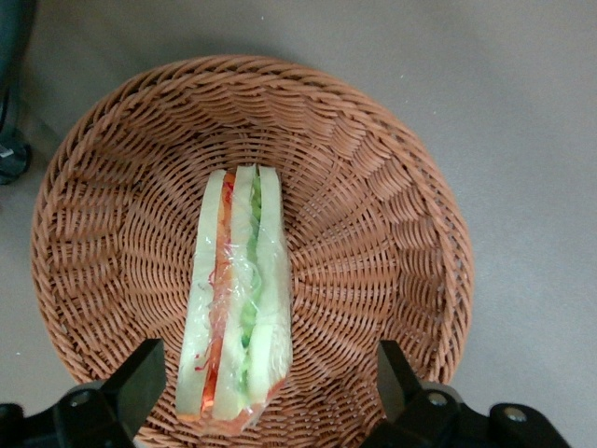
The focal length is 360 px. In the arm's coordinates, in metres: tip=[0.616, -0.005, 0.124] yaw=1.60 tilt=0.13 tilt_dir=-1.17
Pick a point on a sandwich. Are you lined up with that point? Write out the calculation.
Sandwich: at (238, 299)
Where the gripper would land: (284, 315)
Error right in the image ≈ -0.023 m
Error up in the image ≈ 0.011 m
Image right, in the arm's axes = (cos(yaw), sin(yaw)) = (cos(1.60), sin(1.60)) = (-0.029, 1.000)
Image up, in the arm's axes = (-sin(yaw), cos(yaw)) = (-1.000, -0.029)
Move = error right × image right + error up × image up = -0.023 × (-0.029, 1.000) + 0.011 × (-1.000, -0.029) = (-0.010, -0.023) m
Goal = tip + move = (0.616, -0.005) + (-0.010, -0.023) = (0.606, -0.028) m
Length of the move = √((-0.010)² + (-0.023)²) = 0.025 m
Lined up (within 0.02 m)? 0.025 ≥ 0.02, so no
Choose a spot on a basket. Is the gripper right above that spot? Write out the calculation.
Basket: at (392, 233)
Where the gripper would land: (284, 315)
Error right in the image ≈ 0.066 m
Error up in the image ≈ 0.027 m
Image right, in the arm's axes = (cos(yaw), sin(yaw)) = (cos(1.60), sin(1.60)) = (-0.029, 1.000)
Image up, in the arm's axes = (-sin(yaw), cos(yaw)) = (-1.000, -0.029)
Move = error right × image right + error up × image up = 0.066 × (-0.029, 1.000) + 0.027 × (-1.000, -0.029) = (-0.029, 0.065) m
Goal = tip + move = (0.616, -0.005) + (-0.029, 0.065) = (0.587, 0.060) m
Length of the move = √((-0.029)² + 0.065²) = 0.071 m
Lined up (within 0.02 m)? 0.071 ≥ 0.02, so no
